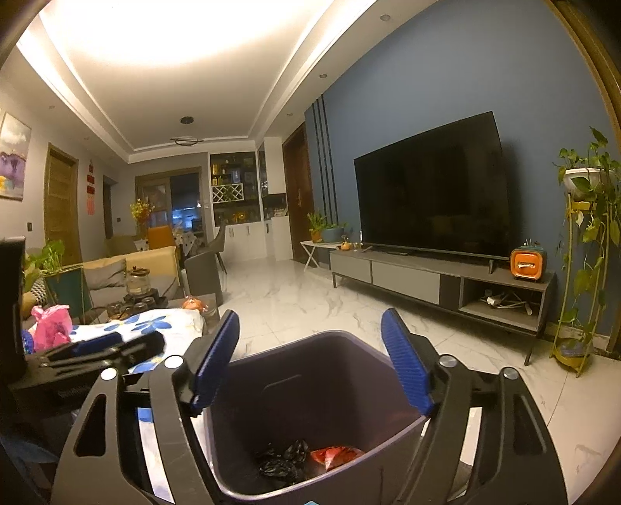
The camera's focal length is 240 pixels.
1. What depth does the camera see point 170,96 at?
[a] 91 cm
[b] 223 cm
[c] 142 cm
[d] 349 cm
[b]
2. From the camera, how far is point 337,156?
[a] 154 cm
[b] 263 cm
[b]
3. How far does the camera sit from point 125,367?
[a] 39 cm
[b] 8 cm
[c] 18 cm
[b]
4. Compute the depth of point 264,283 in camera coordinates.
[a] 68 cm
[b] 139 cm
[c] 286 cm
[c]
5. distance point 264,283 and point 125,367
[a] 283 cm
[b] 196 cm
[a]
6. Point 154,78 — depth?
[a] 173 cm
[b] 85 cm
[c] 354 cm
[a]
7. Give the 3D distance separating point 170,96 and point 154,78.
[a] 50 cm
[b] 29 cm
[a]
